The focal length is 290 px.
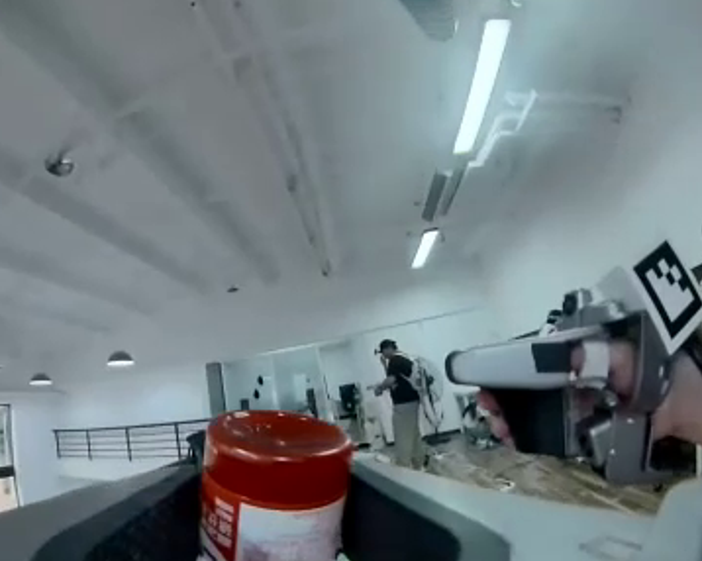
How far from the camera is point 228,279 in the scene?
560.1 centimetres

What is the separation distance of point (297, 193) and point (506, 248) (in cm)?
391.5

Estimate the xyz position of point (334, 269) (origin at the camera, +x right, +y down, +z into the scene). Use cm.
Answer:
(-32.8, -22.4, 604.4)

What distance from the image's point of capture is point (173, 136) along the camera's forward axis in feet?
7.964

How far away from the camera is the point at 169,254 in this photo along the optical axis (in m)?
4.249

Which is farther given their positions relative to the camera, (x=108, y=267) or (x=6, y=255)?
(x=108, y=267)

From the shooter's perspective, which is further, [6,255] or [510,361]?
[6,255]

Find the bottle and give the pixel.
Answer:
[273,538]

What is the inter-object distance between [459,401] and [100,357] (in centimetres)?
795.5

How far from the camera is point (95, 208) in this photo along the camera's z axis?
2.792 m

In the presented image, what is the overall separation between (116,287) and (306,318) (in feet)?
12.678

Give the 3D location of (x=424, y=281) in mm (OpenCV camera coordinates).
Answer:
(1528, 5, 6308)

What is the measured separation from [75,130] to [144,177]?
931 millimetres

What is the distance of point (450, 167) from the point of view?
2737mm

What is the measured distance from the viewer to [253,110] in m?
2.246

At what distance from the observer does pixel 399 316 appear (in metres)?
6.074

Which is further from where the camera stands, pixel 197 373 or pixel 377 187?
pixel 197 373

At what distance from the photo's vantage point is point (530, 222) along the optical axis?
460.5 cm
